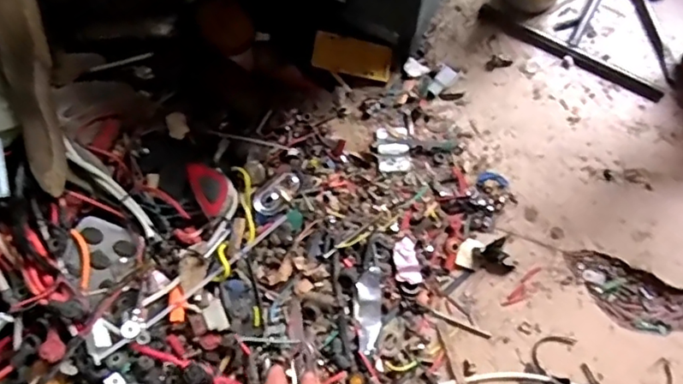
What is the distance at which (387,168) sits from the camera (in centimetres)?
56.1

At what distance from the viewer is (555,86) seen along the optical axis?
0.59 m

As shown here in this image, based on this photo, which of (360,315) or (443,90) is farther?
(443,90)

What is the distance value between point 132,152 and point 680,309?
1.704 feet

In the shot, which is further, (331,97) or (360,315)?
(331,97)

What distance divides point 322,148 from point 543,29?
0.26 meters

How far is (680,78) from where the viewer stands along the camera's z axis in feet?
1.89

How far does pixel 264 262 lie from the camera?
52.8 centimetres

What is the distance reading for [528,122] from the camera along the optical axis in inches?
22.65

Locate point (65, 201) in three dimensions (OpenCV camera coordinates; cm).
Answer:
(-24.0, 0.8, 51.0)

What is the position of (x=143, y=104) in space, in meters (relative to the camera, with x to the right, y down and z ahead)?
(-0.188, -0.083, 0.556)

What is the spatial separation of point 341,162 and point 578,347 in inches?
10.63

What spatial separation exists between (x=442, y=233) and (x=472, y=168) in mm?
72

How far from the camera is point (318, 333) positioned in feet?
1.69

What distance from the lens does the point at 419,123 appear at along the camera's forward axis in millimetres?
576

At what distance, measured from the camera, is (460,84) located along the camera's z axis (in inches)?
23.01

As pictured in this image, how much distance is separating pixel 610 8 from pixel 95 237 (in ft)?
1.81

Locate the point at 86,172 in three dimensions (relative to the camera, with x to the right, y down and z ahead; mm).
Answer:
(-224, -17, 514)

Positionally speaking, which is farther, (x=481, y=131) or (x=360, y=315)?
(x=481, y=131)

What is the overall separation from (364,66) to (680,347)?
0.39 meters

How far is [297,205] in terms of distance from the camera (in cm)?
54.1
